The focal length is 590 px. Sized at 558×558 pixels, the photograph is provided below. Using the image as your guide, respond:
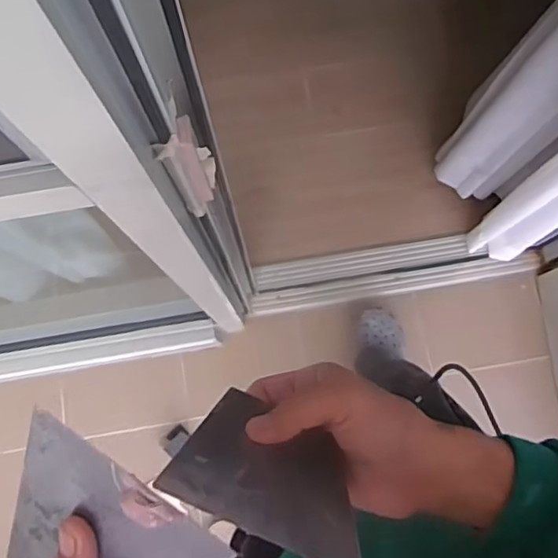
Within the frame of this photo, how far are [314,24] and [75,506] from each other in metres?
1.366

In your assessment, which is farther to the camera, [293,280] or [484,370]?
[293,280]

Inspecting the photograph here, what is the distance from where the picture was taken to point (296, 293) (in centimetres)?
148.5

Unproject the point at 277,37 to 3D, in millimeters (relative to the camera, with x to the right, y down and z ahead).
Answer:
(-2, -605, 1416)

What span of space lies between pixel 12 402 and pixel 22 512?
1.246 m

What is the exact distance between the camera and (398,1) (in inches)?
55.78

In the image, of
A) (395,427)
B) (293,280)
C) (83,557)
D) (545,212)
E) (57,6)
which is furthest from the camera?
(293,280)

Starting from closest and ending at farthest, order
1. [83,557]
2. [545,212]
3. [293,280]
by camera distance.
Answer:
[83,557] → [545,212] → [293,280]

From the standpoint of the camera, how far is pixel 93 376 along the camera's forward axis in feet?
4.711

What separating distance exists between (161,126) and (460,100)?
1.242 m

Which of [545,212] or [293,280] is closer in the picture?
[545,212]

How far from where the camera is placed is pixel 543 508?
0.359 m

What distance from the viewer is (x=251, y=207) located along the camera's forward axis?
1495 millimetres

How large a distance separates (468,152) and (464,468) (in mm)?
1068

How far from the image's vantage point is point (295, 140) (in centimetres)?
147.6

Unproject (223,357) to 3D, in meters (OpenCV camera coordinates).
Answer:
(-0.130, 0.178, 1.404)

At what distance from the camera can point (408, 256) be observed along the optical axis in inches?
58.40

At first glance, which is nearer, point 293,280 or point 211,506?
point 211,506

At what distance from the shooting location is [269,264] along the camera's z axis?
150.4 cm

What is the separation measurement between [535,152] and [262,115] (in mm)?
655

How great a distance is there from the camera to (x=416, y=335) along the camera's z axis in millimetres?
1397

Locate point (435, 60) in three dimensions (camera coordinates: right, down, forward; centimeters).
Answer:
(39.6, -55.1, 144.4)

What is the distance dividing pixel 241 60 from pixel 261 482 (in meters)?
1.274
